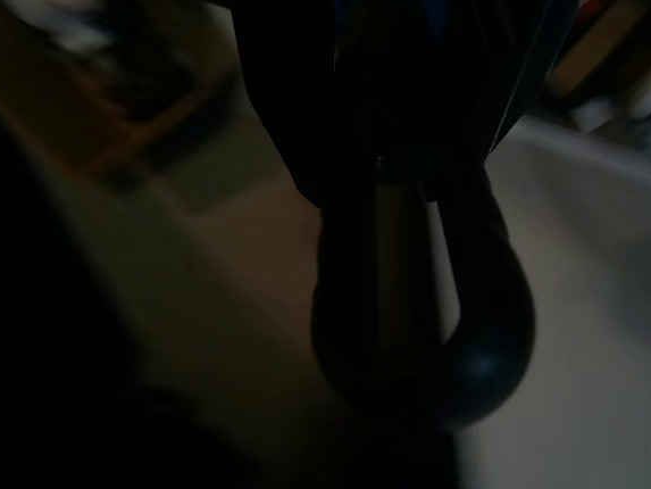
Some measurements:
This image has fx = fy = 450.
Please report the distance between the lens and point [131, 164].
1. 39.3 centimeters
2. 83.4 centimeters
2.
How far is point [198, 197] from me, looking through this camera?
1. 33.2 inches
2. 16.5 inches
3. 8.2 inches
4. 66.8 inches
1.
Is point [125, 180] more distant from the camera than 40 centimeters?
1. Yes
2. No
1.
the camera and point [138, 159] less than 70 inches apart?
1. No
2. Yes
2.
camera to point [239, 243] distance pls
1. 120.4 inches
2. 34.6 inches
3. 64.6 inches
2.
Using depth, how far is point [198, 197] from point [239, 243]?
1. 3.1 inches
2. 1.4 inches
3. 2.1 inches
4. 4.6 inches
4.
